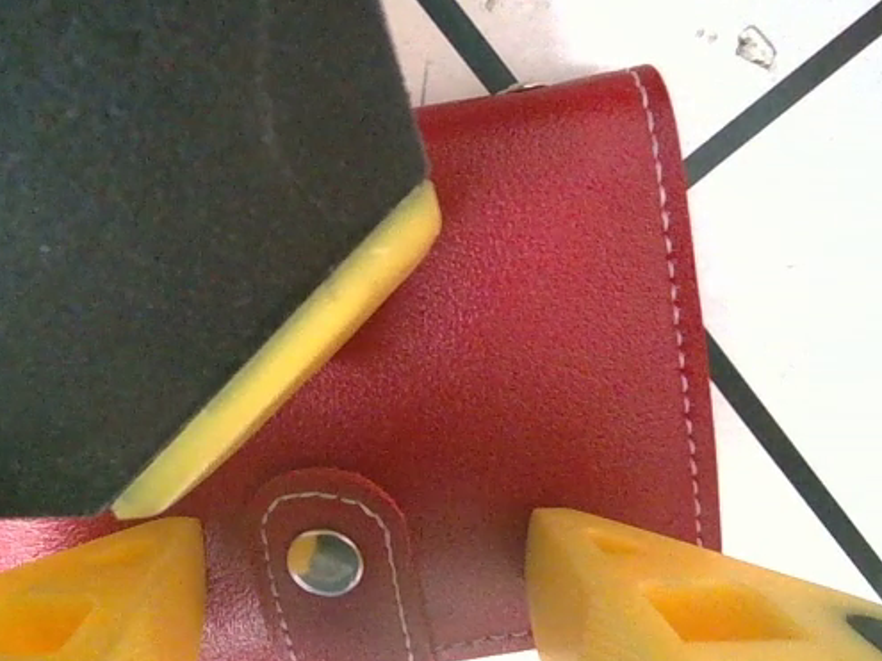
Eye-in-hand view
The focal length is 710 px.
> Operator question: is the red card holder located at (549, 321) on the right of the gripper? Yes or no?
yes
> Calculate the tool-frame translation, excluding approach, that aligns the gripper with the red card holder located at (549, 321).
It's 2.2 cm to the right and 3.0 cm up in the gripper's frame.
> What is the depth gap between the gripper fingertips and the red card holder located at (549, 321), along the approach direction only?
Around 0.9 cm to go.
